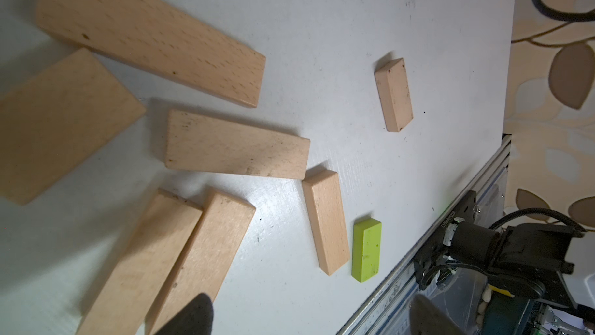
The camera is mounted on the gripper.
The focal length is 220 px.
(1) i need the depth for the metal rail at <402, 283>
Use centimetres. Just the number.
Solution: 31.7
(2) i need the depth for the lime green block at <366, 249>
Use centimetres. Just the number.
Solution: 22.8
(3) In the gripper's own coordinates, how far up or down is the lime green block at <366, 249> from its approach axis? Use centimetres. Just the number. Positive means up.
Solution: -7.4
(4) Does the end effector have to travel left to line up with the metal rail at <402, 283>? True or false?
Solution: False.
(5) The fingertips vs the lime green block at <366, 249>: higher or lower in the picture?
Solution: Lower.
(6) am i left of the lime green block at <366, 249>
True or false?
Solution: True.
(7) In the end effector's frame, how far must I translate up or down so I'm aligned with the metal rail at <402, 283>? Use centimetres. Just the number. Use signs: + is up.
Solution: -17.9
